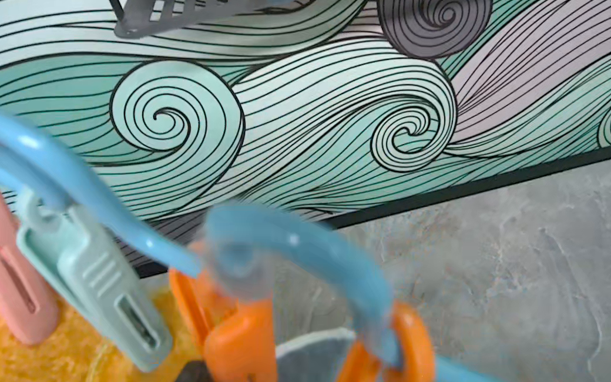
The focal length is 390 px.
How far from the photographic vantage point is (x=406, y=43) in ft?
1.42

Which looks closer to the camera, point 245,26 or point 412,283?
point 245,26

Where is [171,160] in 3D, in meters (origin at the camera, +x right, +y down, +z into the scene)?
(-0.163, -0.036, 0.477)

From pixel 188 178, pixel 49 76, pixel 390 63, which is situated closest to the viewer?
pixel 49 76

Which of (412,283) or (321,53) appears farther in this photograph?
(412,283)

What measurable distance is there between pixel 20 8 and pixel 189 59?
0.15 m

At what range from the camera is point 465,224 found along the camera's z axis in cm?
50.6

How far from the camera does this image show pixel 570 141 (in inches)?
22.10

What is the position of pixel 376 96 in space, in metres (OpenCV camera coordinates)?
(0.085, -0.107, 0.468)

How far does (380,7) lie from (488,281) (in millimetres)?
305

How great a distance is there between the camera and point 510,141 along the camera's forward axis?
1.790 feet

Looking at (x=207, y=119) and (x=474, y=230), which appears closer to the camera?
(x=207, y=119)

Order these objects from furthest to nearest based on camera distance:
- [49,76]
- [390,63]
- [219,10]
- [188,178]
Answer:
1. [188,178]
2. [390,63]
3. [49,76]
4. [219,10]

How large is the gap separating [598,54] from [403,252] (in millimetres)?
335

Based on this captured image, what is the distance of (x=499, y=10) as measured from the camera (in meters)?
0.42

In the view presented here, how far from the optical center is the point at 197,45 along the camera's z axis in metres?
0.39

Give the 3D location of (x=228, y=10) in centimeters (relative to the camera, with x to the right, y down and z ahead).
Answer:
(-4.5, -9.9, 22.2)

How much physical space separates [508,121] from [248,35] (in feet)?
1.18

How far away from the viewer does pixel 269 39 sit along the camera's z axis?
1.314ft

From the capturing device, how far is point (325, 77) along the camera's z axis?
1.442 feet

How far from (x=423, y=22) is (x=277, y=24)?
16.2 centimetres

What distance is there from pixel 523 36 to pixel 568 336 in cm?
30.5

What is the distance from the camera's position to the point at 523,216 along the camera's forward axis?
501 mm
